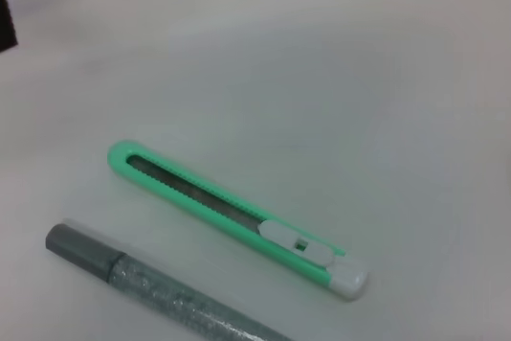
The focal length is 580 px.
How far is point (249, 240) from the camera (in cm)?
24.3
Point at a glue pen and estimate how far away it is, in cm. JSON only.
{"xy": [237, 334], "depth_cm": 22.4}
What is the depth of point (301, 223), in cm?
25.4
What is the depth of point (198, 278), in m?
0.244
